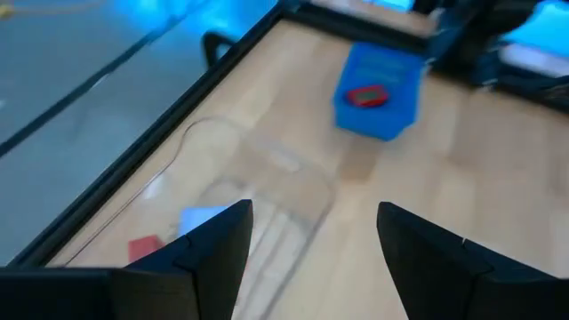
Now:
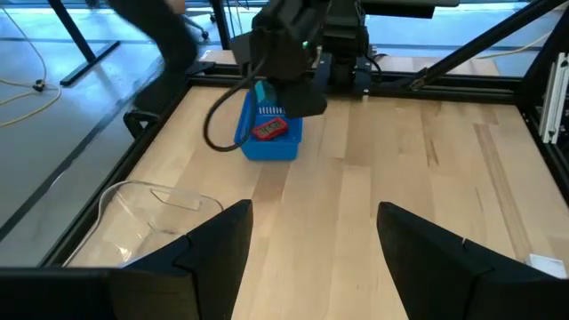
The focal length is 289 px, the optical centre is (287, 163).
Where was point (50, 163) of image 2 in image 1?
[97, 59]
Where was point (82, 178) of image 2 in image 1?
[125, 83]
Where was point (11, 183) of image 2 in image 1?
[58, 69]
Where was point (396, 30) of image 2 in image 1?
hidden
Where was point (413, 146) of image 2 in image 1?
[533, 165]
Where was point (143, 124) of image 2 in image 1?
[223, 49]
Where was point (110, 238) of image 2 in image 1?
[173, 170]
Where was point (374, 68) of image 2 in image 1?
[500, 56]
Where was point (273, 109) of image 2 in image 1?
[377, 74]
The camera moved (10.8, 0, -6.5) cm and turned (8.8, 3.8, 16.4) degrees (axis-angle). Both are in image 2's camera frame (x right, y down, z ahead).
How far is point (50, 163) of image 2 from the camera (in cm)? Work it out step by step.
Same point in image 1: (97, 59)
Lens distortion: small
With the camera's turn undone = (97, 59) rotated by (-8.8, -3.8, -16.4) degrees = (58, 163)
Disparity in x = 58 - 50 = 8 px, too small to triangulate
Estimated depth ~ 179.2 cm
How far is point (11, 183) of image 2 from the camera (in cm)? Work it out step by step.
Same point in image 1: (58, 69)
Lens distortion: small
With the camera's turn undone = (58, 69) rotated by (-8.8, -3.8, -16.4) degrees = (19, 184)
Disparity in x = 19 - 11 = 8 px, too small to triangulate
Estimated depth ~ 169.7 cm
